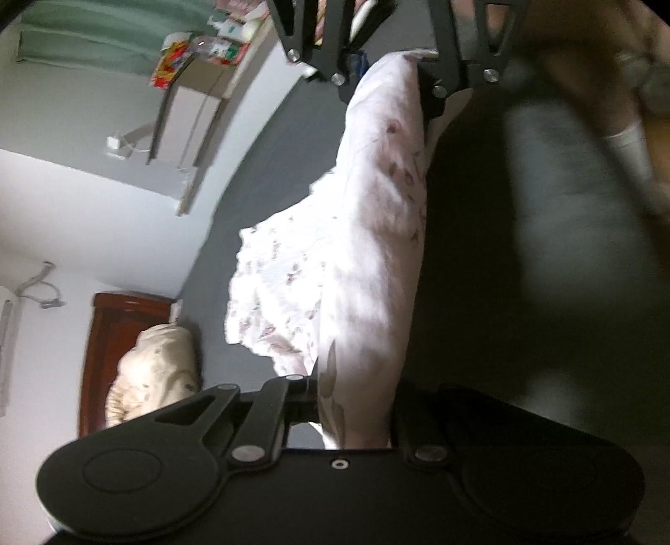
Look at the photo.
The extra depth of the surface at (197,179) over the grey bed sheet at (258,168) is 25.7 centimetres.
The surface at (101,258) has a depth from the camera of 133.5 centimetres.
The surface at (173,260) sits 137.5 centimetres from the camera.
